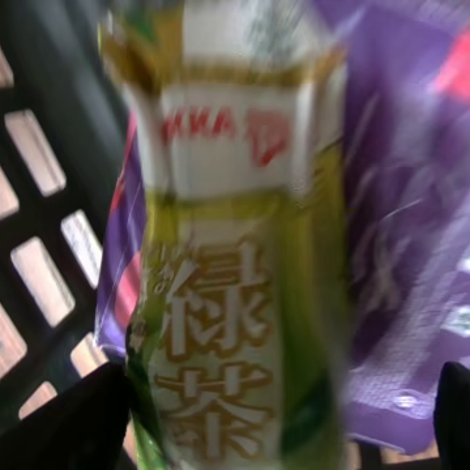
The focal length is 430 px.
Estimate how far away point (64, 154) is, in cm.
14.3
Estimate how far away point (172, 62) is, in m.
0.080
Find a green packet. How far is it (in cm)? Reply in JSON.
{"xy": [227, 65], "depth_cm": 8.1}
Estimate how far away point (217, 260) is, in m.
0.082
